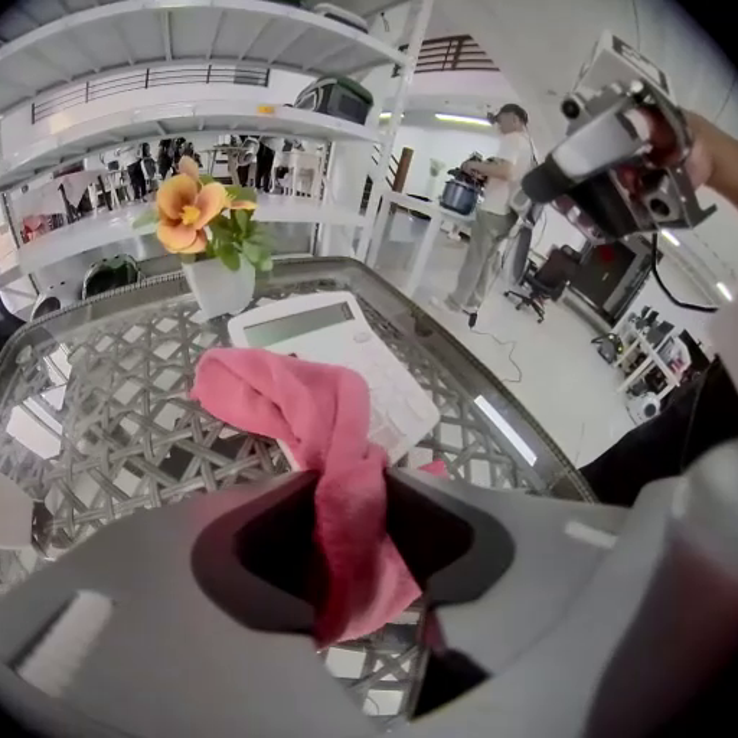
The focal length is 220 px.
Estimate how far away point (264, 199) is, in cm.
94.2
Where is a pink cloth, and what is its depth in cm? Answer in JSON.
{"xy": [309, 405], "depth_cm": 11.2}
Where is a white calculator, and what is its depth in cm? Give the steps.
Pixel: (322, 326)
Endpoints: (270, 303), (434, 425)
Size in the image = √((434 − 270)² + (425 − 303)²) = 204 px
True size ≈ 16.1 cm
Depth = focal length × true size ÷ size in the image = 220 × 16.1 ÷ 204 = 17.4 cm
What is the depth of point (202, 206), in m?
0.121
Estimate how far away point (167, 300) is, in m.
0.237
